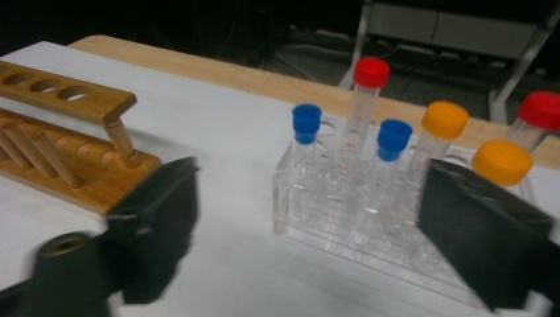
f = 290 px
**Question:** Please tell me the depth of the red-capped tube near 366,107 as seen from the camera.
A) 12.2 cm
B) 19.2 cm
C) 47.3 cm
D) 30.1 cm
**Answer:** B

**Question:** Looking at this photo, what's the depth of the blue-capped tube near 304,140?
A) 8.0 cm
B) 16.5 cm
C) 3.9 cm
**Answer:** B

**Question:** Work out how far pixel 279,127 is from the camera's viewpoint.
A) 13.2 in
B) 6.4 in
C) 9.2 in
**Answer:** A

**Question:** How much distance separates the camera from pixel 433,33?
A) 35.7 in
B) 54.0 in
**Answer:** B

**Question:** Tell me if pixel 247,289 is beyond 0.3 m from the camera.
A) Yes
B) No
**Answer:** B

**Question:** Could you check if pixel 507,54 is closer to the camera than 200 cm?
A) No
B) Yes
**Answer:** B

